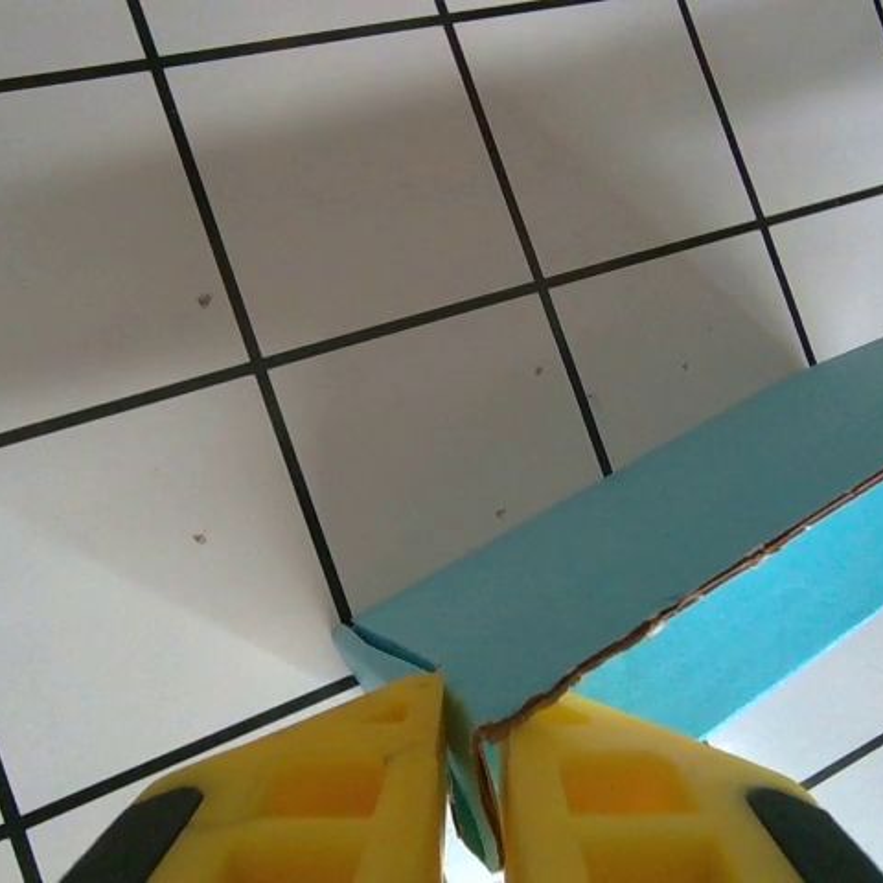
Question: Please estimate the fingertips' distance from the paper box at (760, 534). Report lengths in millimetres. Roughly is fine. Format: JSON
Answer: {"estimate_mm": 44}

